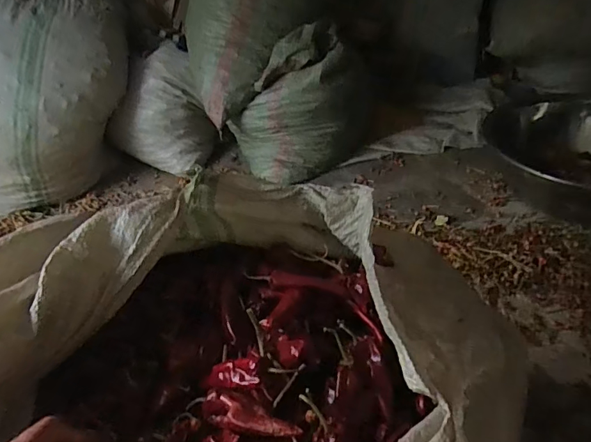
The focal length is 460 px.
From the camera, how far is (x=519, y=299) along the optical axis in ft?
3.795

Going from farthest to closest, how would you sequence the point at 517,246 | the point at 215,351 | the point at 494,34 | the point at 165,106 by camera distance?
the point at 494,34 > the point at 165,106 > the point at 517,246 > the point at 215,351

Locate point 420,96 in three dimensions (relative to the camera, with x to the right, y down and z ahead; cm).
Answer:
(60.2, -59.9, 219.4)

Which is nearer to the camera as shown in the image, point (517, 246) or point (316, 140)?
point (517, 246)

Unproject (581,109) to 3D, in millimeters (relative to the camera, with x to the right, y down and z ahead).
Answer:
(965, -376, 1536)

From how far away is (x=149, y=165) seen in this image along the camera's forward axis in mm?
1925

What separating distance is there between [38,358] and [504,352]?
1.455 ft

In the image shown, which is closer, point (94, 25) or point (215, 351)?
point (215, 351)

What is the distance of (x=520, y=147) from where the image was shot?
1.545m

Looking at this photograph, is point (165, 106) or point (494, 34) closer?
point (165, 106)

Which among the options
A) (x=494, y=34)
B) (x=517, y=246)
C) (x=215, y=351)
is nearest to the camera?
(x=215, y=351)

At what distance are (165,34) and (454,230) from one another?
136.8 cm

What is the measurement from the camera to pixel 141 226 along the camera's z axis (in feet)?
1.514

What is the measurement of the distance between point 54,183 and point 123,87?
44.8 centimetres

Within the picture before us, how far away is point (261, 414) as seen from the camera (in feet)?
1.246

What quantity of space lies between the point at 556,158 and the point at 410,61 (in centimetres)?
85.5

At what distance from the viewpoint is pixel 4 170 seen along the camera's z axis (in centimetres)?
160.0

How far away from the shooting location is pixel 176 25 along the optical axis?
6.338 ft

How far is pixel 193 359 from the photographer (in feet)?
1.466

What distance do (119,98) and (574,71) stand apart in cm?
181.2

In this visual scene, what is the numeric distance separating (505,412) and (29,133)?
164.7cm

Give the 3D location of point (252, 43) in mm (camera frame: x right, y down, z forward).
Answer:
(-152, -626, 1601)

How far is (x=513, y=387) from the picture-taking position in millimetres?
441
